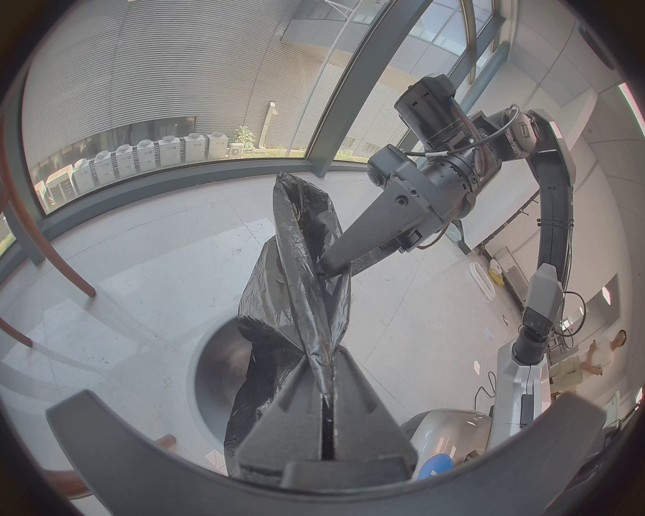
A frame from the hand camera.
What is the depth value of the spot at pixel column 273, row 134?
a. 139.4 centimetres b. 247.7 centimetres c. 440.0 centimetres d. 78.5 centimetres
d. 78.5 centimetres
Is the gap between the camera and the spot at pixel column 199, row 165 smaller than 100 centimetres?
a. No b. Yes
b. Yes
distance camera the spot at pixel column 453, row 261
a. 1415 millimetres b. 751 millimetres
a. 1415 millimetres
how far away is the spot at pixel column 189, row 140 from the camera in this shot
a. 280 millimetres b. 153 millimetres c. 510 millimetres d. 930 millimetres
c. 510 millimetres
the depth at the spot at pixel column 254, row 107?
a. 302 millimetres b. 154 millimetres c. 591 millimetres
c. 591 millimetres
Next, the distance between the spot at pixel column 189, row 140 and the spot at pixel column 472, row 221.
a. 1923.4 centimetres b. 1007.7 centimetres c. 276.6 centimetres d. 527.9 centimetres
c. 276.6 centimetres
